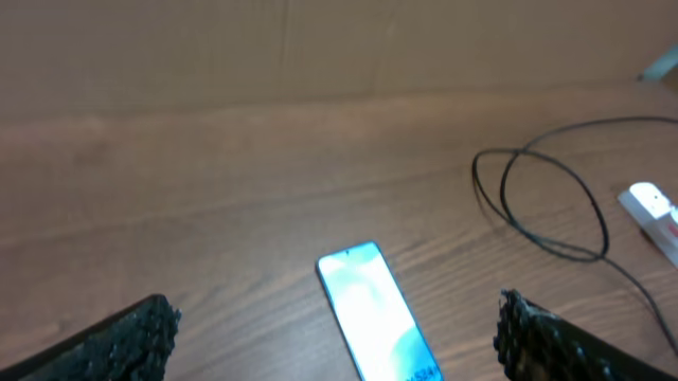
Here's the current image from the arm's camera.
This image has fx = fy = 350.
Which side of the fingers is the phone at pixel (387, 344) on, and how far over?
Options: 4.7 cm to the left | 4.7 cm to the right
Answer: 4.7 cm to the right
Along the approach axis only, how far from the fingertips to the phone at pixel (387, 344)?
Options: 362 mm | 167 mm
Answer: 167 mm
